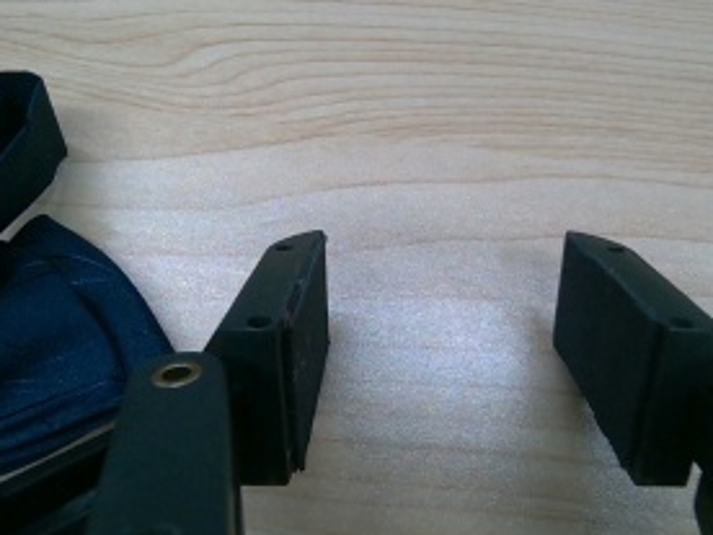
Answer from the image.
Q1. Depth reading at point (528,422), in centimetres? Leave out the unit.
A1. 10.4

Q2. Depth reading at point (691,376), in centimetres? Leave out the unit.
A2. 6.6

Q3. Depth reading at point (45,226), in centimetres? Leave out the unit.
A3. 12.2

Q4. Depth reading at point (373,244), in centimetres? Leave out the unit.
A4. 12.3

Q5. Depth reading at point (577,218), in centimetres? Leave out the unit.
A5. 12.4

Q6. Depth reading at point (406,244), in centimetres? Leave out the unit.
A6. 12.2

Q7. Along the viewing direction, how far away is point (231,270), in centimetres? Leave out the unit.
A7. 12.1

